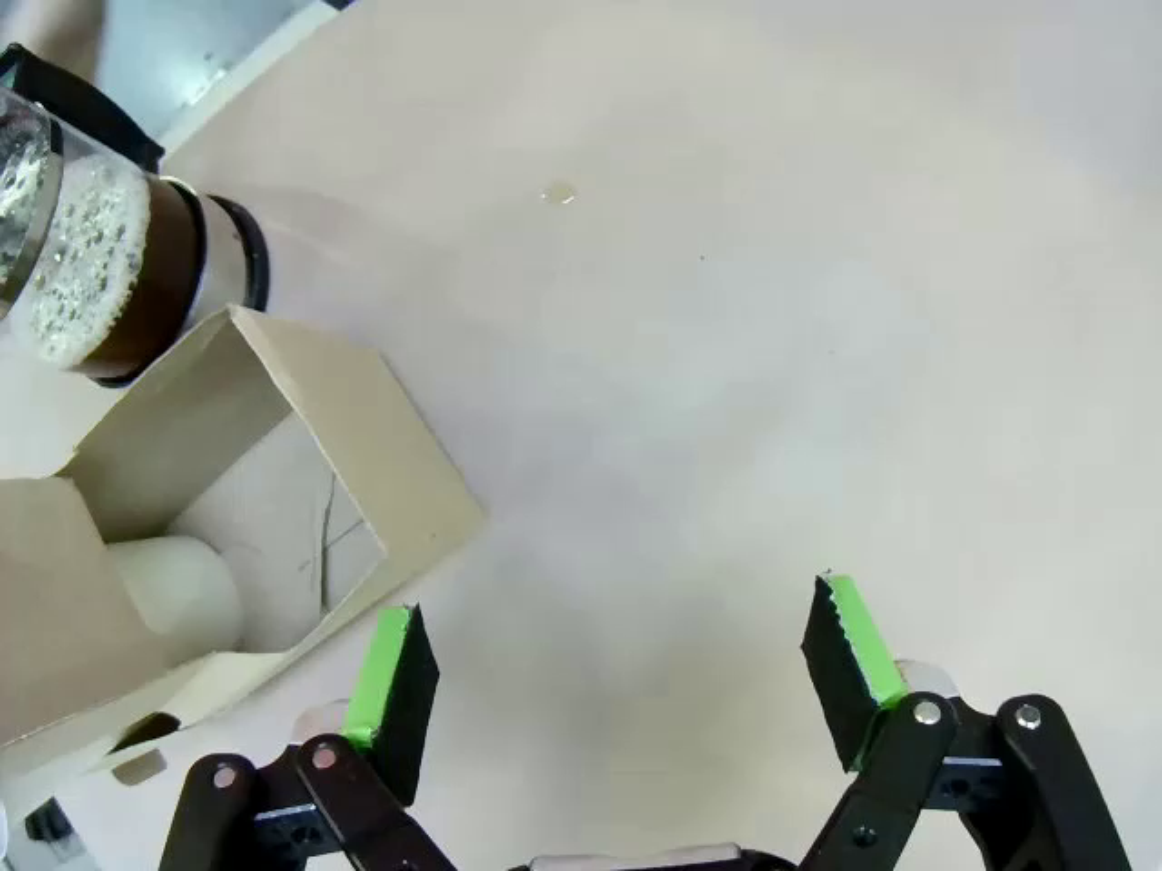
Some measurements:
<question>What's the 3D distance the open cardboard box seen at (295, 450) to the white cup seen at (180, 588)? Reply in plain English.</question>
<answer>Close to 7.6 cm.</answer>
